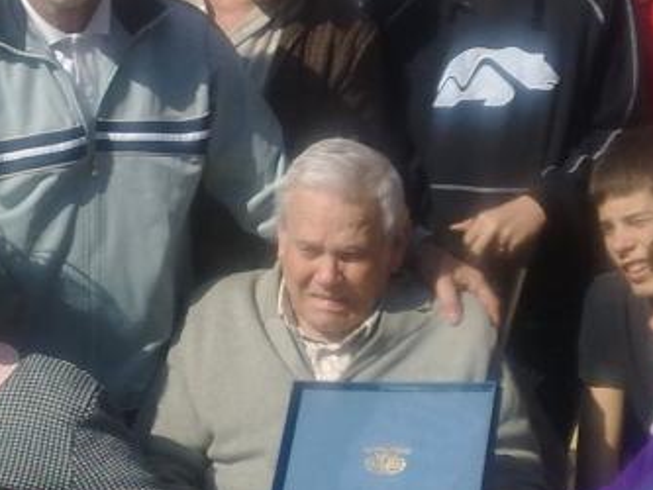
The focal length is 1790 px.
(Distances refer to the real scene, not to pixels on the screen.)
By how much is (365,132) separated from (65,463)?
97 cm

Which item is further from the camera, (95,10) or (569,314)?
(569,314)

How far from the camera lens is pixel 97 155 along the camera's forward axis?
3173 millimetres

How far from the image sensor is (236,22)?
354 centimetres

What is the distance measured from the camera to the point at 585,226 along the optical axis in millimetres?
3594

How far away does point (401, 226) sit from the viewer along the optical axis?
3181 mm

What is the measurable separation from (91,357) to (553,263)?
3.37 ft

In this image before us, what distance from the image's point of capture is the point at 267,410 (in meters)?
3.14

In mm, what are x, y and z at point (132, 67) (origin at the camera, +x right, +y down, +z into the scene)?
(-349, -319, 3206)

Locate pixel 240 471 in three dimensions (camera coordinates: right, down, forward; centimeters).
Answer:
(-15, 40, 315)

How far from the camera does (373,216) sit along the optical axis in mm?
3118

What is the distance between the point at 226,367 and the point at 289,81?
0.64 meters

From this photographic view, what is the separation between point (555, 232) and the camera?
3595 mm

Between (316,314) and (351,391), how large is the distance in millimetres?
176

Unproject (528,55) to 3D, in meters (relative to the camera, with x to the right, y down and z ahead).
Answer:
(0.40, -0.38, 3.59)

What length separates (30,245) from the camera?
3187mm

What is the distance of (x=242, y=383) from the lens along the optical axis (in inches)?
124

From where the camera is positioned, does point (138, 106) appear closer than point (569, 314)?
Yes

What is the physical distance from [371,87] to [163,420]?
820mm

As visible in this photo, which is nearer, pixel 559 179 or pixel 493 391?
pixel 493 391

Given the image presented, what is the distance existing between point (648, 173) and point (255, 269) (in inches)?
30.3
